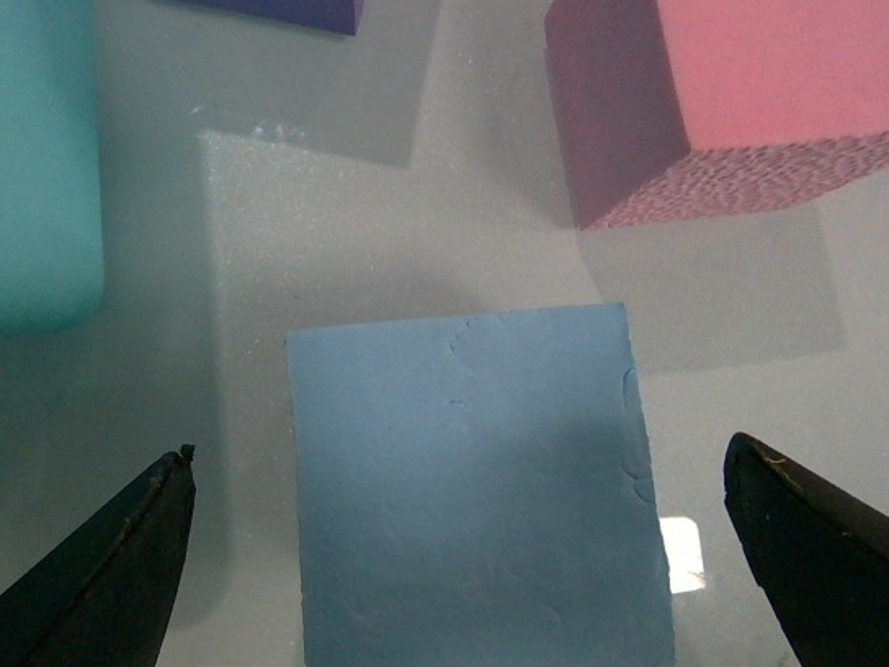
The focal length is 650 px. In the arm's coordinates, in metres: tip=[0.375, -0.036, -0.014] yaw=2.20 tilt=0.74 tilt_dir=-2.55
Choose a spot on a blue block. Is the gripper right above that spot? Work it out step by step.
Blue block: pixel (482, 540)
Where the gripper would land: (432, 441)
Offset right in the picture ≈ 0.008 m
Offset up in the picture ≈ -0.016 m
Picture right, in the arm's axes = (cos(yaw), sin(yaw)) = (cos(2.20), sin(2.20)) = (-0.589, 0.808)
Picture up, in the arm's axes = (-sin(yaw), cos(yaw)) = (-0.808, -0.589)
Move = offset right × picture right + offset up × picture up = 0.008 × (-0.589, 0.808) + (-0.016) × (-0.808, -0.589) = (0.008, 0.016) m
New position = tip + move = (0.375, -0.036) + (0.008, 0.016) = (0.383, -0.020) m
Distance to move = √(0.008² + 0.016²) = 0.018 m
Lined up (within 0.02 m)? 0.018 < 0.02, so yes
